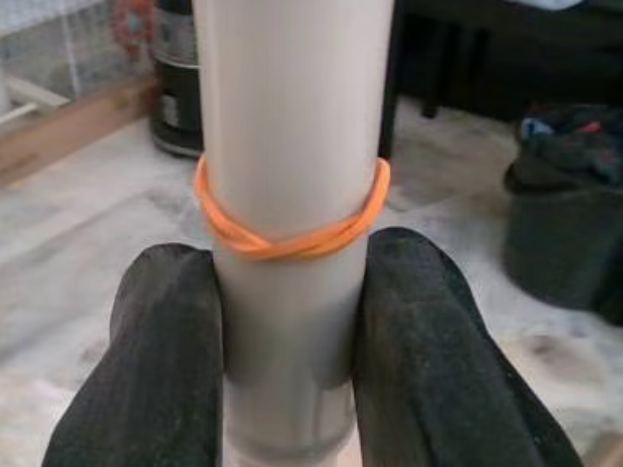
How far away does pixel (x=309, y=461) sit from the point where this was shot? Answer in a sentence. Looking through the camera, pixel (x=309, y=461) is about 10.6 cm away.
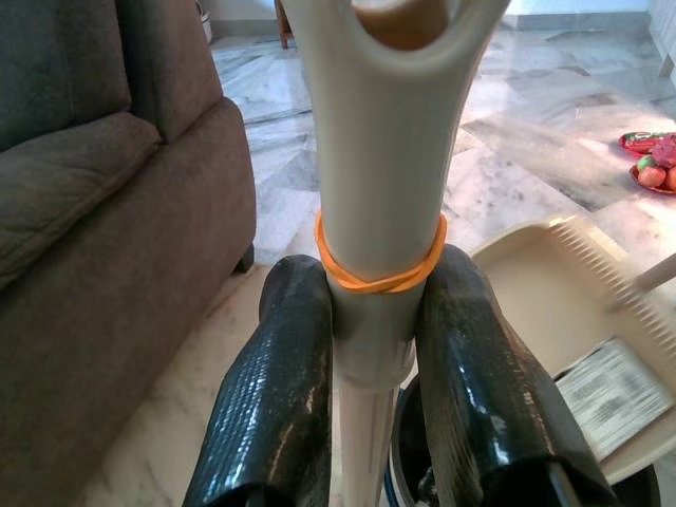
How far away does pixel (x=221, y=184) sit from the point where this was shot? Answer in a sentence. Looking through the camera, pixel (x=221, y=184) is about 87.2 cm away.
